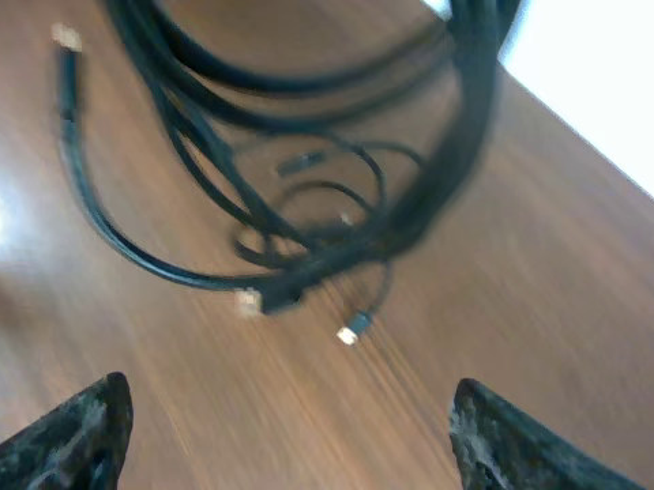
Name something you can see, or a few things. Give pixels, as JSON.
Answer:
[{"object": "cables", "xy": [314, 150]}]

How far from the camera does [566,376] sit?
44.1cm

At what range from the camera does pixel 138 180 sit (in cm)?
47.7

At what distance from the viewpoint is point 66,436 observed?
6.5 centimetres

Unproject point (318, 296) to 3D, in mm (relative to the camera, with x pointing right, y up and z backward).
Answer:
(-9, -51, -444)

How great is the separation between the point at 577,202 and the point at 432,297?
0.750 feet

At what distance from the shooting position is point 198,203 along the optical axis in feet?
1.552

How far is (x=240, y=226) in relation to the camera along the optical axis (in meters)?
0.468

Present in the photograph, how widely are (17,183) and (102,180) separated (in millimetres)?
91

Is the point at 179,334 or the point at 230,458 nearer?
the point at 230,458

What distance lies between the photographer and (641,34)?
49.0 centimetres

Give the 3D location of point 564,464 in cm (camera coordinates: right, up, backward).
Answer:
(3.3, -3.0, -6.3)

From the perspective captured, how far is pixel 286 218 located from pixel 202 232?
91 mm

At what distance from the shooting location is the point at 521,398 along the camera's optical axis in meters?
0.426

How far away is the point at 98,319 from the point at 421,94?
47.1 centimetres

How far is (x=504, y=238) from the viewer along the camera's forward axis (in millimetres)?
504

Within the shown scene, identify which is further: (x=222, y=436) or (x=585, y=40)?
(x=585, y=40)

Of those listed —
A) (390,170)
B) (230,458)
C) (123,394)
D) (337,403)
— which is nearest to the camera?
(123,394)
